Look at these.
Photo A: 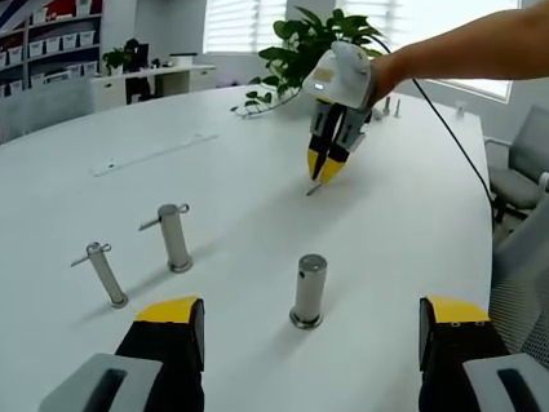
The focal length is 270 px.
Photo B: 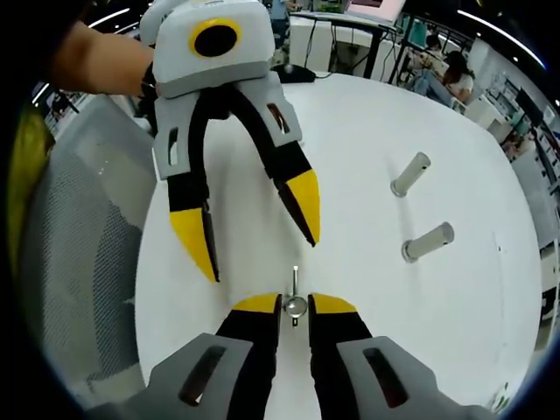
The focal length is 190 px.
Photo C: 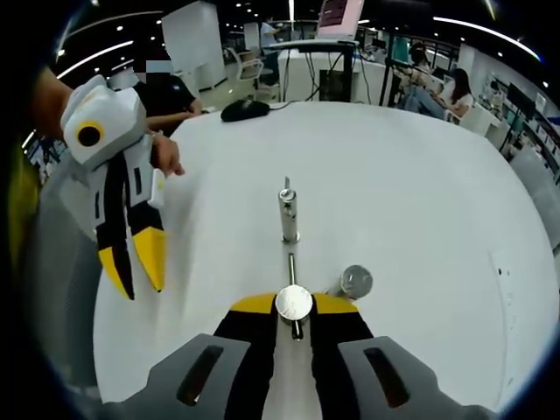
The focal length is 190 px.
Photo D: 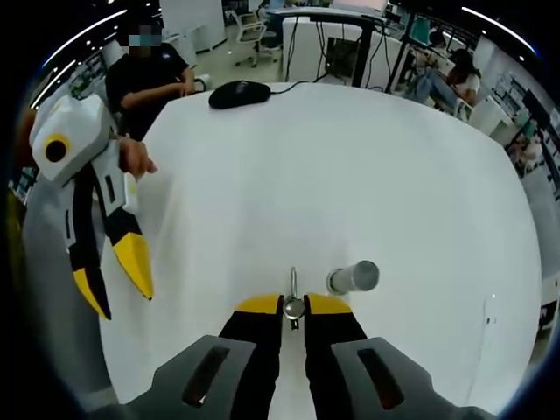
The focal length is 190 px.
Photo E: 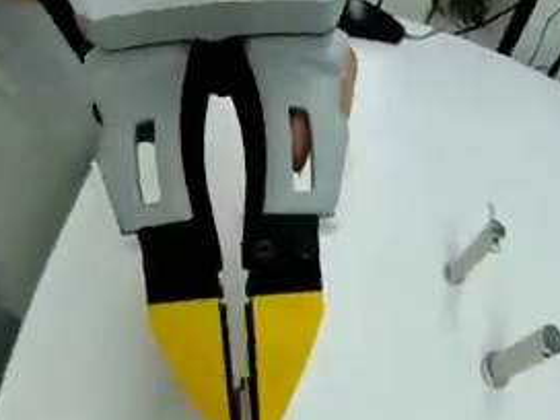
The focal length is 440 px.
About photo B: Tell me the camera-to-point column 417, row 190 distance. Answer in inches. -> 8.3 in
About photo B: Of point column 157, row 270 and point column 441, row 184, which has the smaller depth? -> Point column 157, row 270
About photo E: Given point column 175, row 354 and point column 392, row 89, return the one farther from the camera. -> Point column 392, row 89
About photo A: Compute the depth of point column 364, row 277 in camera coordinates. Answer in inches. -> 9.8 in
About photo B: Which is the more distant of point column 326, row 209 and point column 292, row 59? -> Point column 292, row 59
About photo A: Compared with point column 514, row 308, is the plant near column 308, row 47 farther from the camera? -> Yes
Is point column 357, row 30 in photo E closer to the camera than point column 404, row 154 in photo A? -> Yes
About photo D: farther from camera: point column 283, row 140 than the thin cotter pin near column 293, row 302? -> Yes
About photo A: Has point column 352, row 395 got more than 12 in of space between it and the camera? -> No
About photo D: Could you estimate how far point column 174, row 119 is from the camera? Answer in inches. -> 10.6 in
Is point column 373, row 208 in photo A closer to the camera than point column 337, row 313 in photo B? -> No
